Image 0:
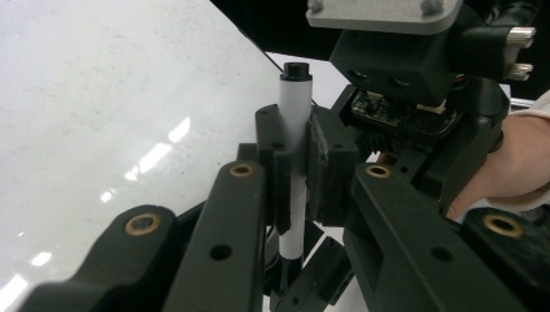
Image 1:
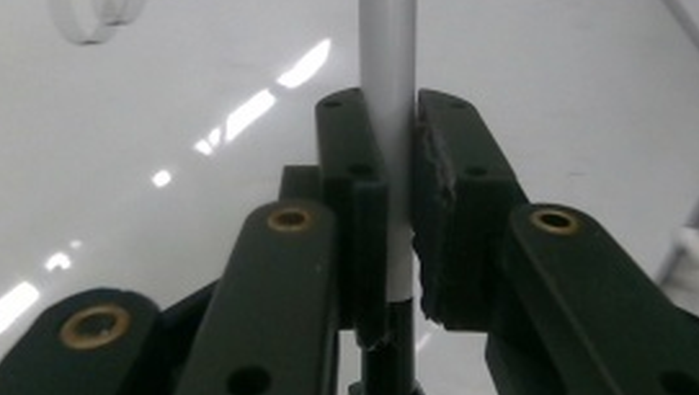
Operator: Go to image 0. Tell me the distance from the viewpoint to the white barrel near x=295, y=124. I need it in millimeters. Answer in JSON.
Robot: {"answer_mm": 106}
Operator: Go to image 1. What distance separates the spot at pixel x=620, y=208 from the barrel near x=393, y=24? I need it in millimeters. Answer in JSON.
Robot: {"answer_mm": 208}
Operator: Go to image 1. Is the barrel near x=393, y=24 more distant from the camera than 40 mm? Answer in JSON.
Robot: {"answer": true}
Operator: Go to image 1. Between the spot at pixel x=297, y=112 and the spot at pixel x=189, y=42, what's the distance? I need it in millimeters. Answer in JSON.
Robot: {"answer_mm": 46}
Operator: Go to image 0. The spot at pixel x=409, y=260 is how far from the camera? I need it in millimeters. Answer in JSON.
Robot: {"answer_mm": 52}
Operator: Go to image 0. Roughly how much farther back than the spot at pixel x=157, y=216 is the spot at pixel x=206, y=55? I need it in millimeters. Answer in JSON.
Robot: {"answer_mm": 205}
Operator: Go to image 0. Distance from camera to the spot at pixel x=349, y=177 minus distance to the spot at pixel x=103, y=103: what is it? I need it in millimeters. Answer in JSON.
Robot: {"answer_mm": -117}
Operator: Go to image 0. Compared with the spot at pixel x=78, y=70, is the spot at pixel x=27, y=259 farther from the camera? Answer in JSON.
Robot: {"answer": false}
